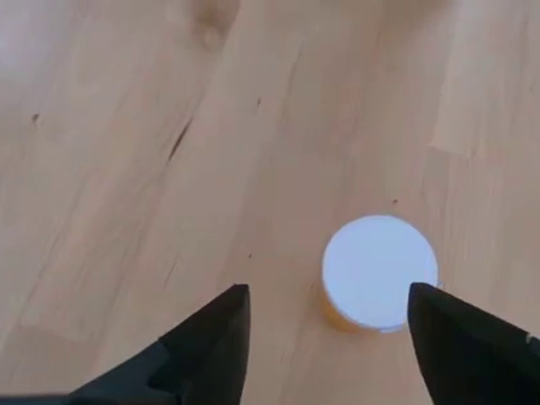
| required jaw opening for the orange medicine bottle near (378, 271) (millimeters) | 45 |
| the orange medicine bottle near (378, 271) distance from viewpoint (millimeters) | 161 |
